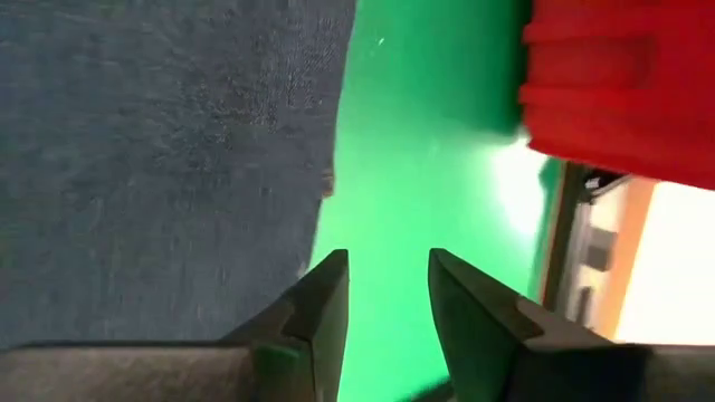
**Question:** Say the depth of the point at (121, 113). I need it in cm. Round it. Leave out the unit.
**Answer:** 12

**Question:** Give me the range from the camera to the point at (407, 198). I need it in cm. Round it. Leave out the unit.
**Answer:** 21

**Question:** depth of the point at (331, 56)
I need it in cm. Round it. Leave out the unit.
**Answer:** 16

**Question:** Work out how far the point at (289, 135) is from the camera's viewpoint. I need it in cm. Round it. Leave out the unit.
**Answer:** 16

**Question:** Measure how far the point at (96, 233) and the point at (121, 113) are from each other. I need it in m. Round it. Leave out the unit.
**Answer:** 0.04

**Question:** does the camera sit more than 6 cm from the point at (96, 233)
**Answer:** yes

